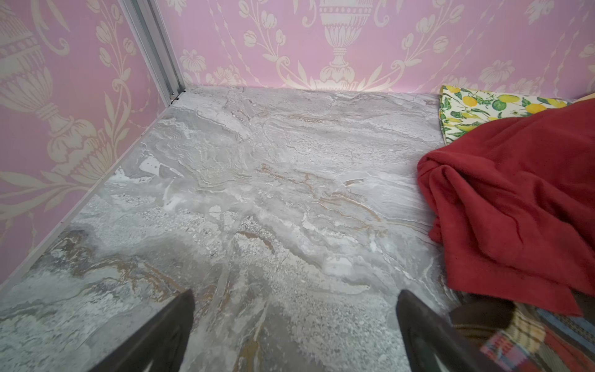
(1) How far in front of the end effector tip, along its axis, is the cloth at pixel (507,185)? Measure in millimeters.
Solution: 91 mm
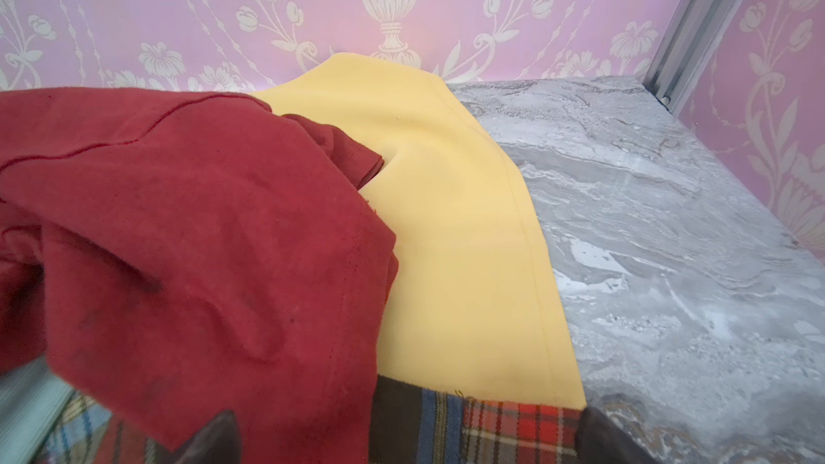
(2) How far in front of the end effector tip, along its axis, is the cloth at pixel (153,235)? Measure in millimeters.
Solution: 53 mm
